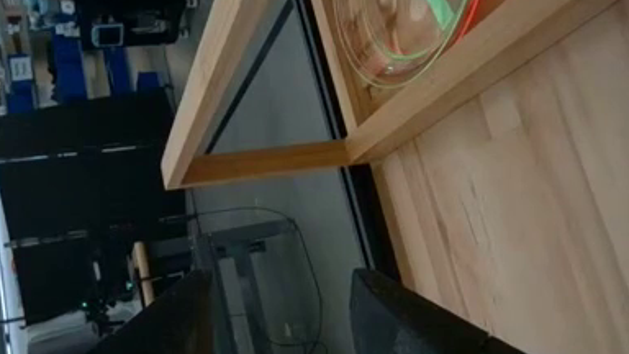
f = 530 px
Camera-to-pixel 117,140 range? [meters] A rough figure will do. Use a full sentence. -> The distance between the lens and pixel 117,140 is 4.0 metres.
distance camera pixel 190,130
[meters] A rough figure will do. Use a full sentence. -> Along the camera's viewing axis, pixel 190,130 is 0.3 metres out.
At what distance from the camera does pixel 144,104 appear? [meters] A rough figure will do. Use a full sentence. -> Measured from the camera, pixel 144,104 is 4.3 metres away.
Tell me how far into the scene pixel 243,249 sits, measured from the camera. [meters] A rough figure will do. Use a full sentence. -> From where the picture was taken, pixel 243,249 is about 3.1 metres away.
Tell me the distance from the viewpoint to pixel 53,189. [meters] A rough figure will do. Use a full sentence. -> Pixel 53,189 has a depth from the camera of 3.7 metres.
what is distance of pixel 490,302 to the camera
[meters] A rough figure will do. Use a full sentence. -> The camera depth at pixel 490,302 is 0.3 metres.
